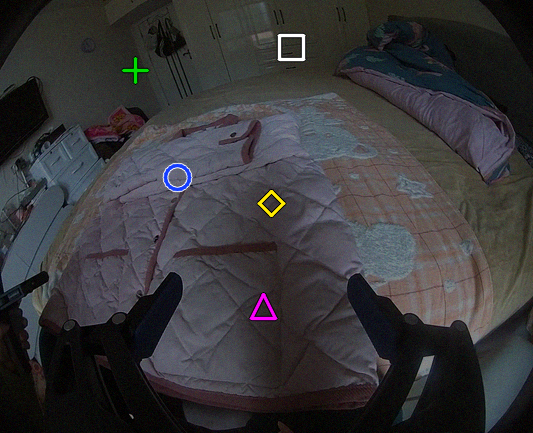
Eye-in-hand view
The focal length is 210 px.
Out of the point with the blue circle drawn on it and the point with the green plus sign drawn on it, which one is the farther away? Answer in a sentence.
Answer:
It's the point with the green plus sign drawn on it.
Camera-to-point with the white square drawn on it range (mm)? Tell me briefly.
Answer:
Looks like 1872 millimeters.
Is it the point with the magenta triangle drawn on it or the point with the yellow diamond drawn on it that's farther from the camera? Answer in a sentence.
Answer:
My answer is the point with the yellow diamond drawn on it.
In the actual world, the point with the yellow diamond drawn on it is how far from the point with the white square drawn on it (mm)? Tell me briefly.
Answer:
Estimated: 2671 millimeters.
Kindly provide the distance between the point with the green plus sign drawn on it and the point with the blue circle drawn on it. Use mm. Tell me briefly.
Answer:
They're about 3345 millimeters apart.
